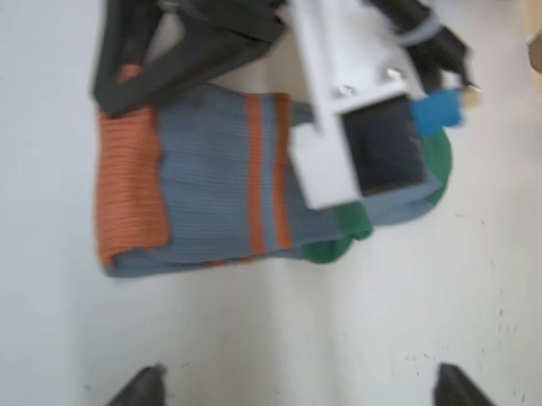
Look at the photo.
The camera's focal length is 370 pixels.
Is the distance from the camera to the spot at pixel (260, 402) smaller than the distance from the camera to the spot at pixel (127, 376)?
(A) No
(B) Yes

A

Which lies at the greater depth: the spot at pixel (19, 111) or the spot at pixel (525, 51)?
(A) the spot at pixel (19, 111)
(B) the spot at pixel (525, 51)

B

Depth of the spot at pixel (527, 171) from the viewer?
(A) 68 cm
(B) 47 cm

B

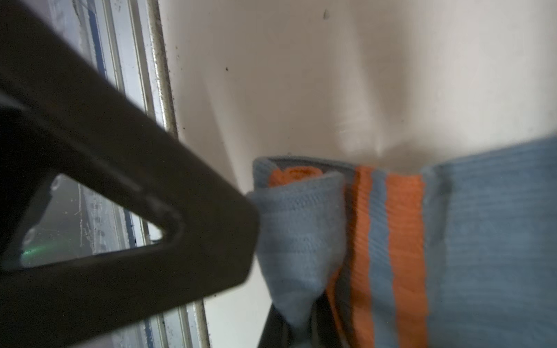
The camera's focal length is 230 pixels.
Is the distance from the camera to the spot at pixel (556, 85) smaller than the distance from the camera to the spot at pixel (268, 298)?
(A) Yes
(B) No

A

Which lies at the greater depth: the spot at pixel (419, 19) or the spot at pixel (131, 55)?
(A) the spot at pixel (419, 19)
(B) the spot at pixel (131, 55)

B

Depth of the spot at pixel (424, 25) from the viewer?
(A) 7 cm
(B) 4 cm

A

